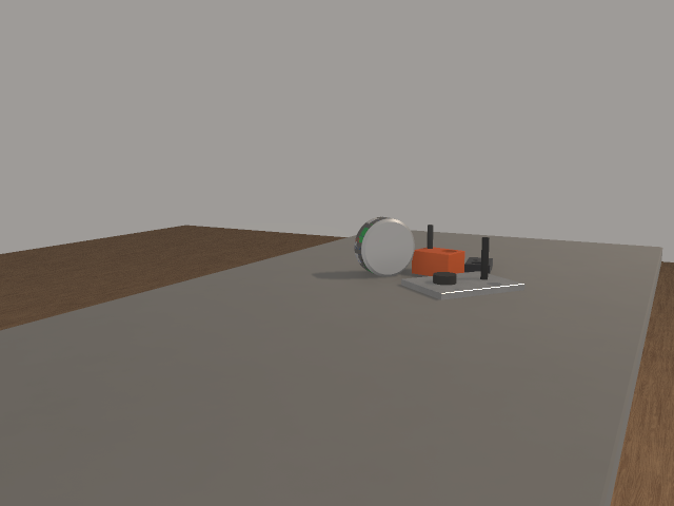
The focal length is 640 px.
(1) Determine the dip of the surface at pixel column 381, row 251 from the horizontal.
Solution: ~90 degrees.
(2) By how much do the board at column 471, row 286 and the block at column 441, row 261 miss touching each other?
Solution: ~0.7 centimetres.
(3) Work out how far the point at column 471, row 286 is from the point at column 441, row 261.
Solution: ~9.8 centimetres.
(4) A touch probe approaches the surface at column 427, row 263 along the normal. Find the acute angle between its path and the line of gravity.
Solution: ~90 degrees.
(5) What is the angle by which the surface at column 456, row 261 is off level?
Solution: ~90 degrees.
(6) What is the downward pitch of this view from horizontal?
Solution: ~9 degrees.
